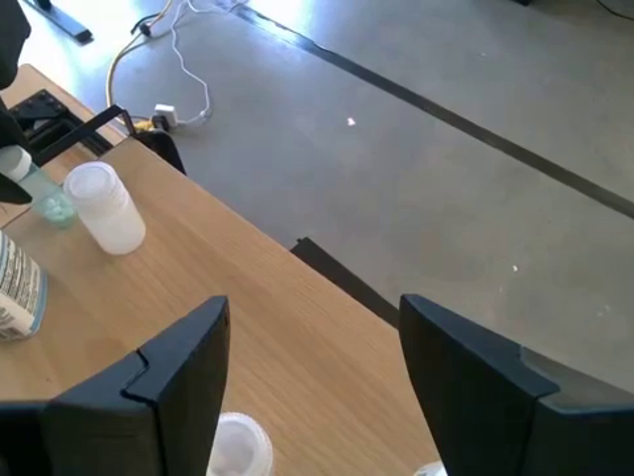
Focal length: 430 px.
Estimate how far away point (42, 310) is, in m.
0.272
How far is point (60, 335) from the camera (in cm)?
26.6
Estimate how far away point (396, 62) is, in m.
1.937
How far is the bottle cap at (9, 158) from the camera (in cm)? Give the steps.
Real span ≈ 2.2 cm
Opposite edges: (0, 173), (19, 145)
Span in pixels = sqrt((19 - 0)^2 + (173 - 145)^2) = 34 px
Depth = focal length * real span / span in pixels = 430 * 2.2 / 34 = 27.8 cm
